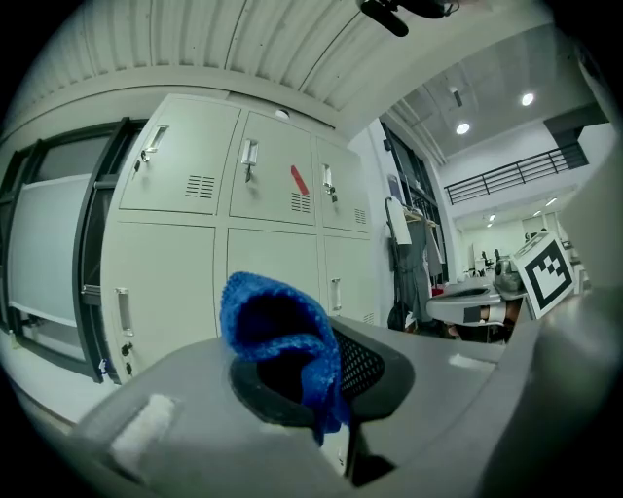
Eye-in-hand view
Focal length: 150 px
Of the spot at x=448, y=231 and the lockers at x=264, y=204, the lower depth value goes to the lockers at x=264, y=204.
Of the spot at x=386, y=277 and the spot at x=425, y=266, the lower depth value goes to the spot at x=425, y=266.
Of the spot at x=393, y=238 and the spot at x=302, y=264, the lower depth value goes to the spot at x=302, y=264.
